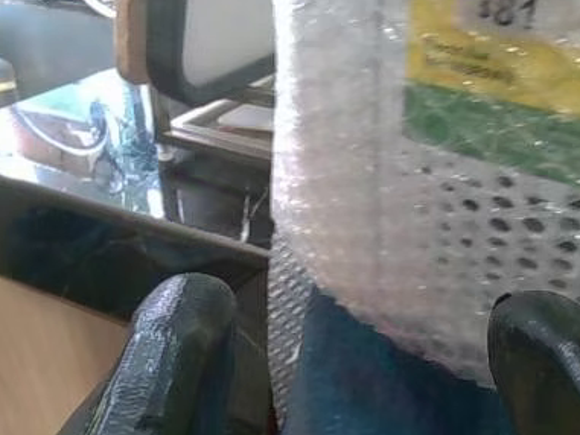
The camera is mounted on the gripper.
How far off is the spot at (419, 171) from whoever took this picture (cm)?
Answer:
Close to 13.1 cm.
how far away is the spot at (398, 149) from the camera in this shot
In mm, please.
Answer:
132 mm or so.
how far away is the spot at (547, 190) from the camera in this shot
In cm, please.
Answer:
The camera is 11.6 cm from the spot at (547, 190).
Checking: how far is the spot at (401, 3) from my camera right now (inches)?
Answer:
Roughly 4.6 in.
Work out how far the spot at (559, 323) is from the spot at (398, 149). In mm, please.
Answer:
They're about 57 mm apart.
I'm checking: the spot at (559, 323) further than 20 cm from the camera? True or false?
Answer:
False
